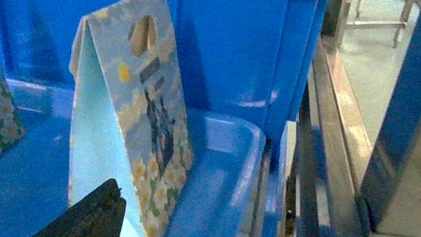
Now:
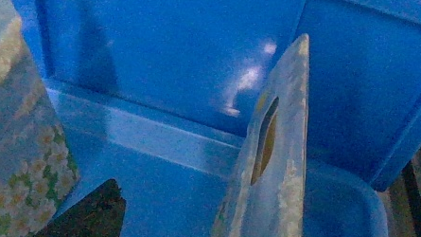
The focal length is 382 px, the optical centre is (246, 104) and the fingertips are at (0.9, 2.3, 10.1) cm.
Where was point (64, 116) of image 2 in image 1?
[19, 99]
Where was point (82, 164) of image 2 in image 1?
[28, 127]
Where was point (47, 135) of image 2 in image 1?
out of view
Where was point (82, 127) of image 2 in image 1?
[34, 107]
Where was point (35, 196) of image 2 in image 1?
out of view
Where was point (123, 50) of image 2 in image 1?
[63, 44]
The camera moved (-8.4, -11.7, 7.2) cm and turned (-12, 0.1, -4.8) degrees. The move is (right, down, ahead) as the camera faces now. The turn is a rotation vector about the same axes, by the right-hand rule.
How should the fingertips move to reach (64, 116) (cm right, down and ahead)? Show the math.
Match in image 1: (19, 99)
Lens distortion: small
With the camera's turn undone = (19, 99) rotated by (12, -0.1, 4.8) degrees = (16, -2)
Shift in y = -2 - 116 = -118 px
Pixels from centre = -2 - 104 = -106 px
Depth = (focal length · move down - pixels from centre · move ahead) / shift = (382 · (-11.7) - (-106) · 7.2) / (-118) = (-4469.4 - (-763.2)) / (-118) = -3706.2 / (-118) = 31.4 cm
Right of the camera ≈ -15.1 cm
Down from the camera ≈ 0.9 cm
Offset = (right, down, depth) - fingertips = (-15.1, 0.9, 31.4) - (0.9, 2.3, 10.1) = (-16.0, -1.4, 21.3) cm
Between the fingers? no
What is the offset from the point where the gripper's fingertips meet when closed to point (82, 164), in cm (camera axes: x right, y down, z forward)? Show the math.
Match in image 1: (28, 127)
Lens distortion: small
With the camera's turn undone = (28, 127) rotated by (12, -0.1, 4.8) degrees = (26, 28)
Shift in y = 28 - 164 = -136 px
Pixels from centre = 28 - 104 = -76 px
Depth = (focal length · move down - pixels from centre · move ahead) / shift = (382 · (-11.7) - (-76) · 7.2) / (-136) = (-4469.4 - (-547.2)) / (-136) = -3922.2 / (-136) = 28.8 cm
Right of the camera = (x - centre x) · depth / focal length = (82 - 246) · 28.8 / 382 = -12.4 cm
Down from the camera = (y - centre y) · depth / focal length = (164 - 104) · 28.8 / 382 = 4.5 cm
Offset = (right, down, depth) - fingertips = (-12.4, 4.5, 28.8) - (0.9, 2.3, 10.1) = (-13.3, 2.2, 18.7) cm
Between the fingers? no
